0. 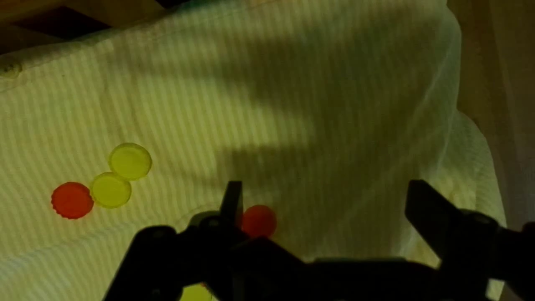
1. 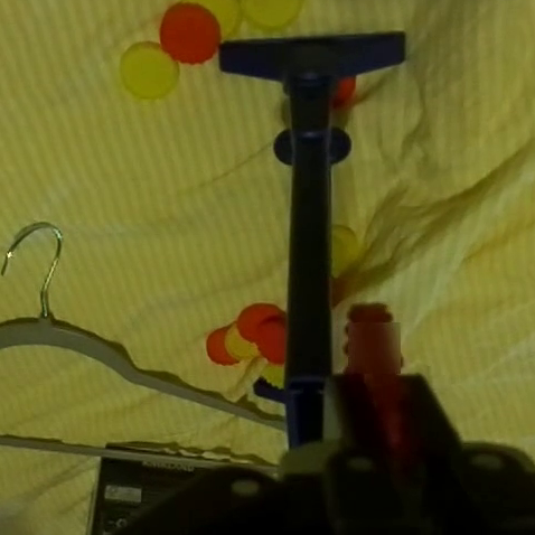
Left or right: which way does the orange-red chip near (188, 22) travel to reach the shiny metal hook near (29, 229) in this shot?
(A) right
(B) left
B
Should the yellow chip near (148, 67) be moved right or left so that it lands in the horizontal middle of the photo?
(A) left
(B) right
B
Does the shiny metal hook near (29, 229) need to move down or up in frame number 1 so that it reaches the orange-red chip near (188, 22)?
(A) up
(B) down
A
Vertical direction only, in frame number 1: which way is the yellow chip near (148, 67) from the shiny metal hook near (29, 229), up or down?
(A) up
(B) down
A
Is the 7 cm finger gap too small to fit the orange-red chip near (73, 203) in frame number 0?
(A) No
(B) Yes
A
